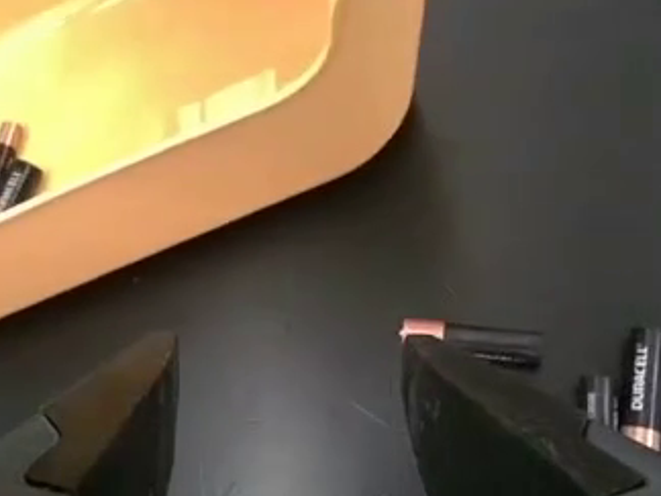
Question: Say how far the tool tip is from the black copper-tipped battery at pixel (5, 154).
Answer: approx. 24.6 cm

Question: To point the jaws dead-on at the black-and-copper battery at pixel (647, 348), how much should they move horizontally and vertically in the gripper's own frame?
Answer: 11.7 cm right; 4.1 cm down

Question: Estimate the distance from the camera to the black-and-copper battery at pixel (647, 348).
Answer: approx. 20.2 cm

